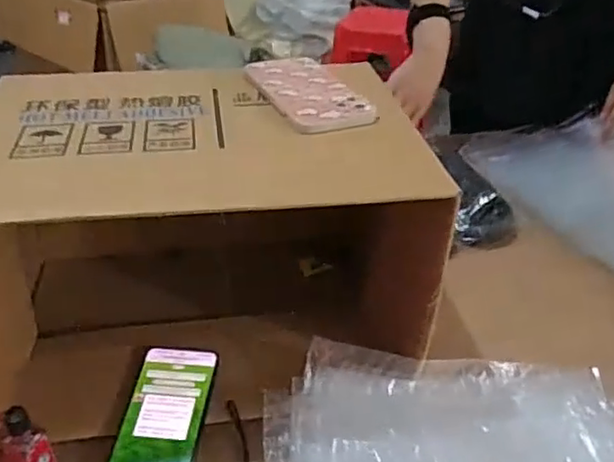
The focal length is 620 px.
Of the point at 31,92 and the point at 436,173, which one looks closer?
the point at 436,173

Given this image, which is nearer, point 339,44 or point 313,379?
point 313,379

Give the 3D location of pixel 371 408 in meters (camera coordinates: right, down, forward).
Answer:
(0.061, 0.170, 0.592)

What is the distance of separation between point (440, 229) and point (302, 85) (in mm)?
218

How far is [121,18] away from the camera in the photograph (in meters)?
1.901

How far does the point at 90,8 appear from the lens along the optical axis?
6.940 feet

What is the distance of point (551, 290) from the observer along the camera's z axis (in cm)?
78.4

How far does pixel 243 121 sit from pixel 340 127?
0.091 m

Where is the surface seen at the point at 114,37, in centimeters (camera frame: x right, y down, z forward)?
(-60.1, -60.4, 192.8)

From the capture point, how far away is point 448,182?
49.9 centimetres

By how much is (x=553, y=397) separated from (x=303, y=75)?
16.42 inches

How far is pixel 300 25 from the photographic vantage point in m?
2.840

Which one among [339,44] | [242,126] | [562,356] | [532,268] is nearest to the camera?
[242,126]

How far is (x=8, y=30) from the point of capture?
2317 mm

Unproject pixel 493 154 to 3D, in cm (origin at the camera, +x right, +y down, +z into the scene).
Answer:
(33.2, -13.7, 109.8)

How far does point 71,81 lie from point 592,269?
0.664 m

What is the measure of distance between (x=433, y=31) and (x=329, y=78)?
1.258 feet

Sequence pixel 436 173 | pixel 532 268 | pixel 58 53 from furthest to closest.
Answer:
pixel 58 53 > pixel 532 268 > pixel 436 173

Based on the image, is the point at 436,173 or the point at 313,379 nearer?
the point at 436,173

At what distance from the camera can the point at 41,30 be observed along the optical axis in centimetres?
215.2

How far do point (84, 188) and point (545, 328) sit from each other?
562 mm

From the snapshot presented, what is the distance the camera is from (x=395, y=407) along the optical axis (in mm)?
594

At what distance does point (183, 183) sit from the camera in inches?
19.73
